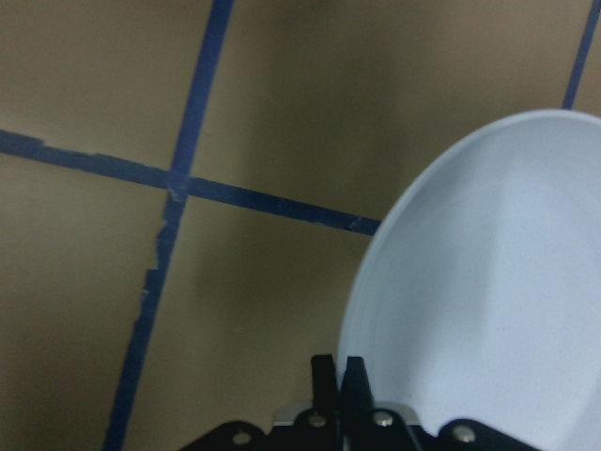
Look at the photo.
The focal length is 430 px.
estimated depth of point (580, 149) = 7.5 inches.
point (299, 45) distance from lens = 8.3 inches.
point (348, 409) ↔ point (263, 35) distance = 6.5 inches.
depth reading for point (210, 114) = 8.0 inches.
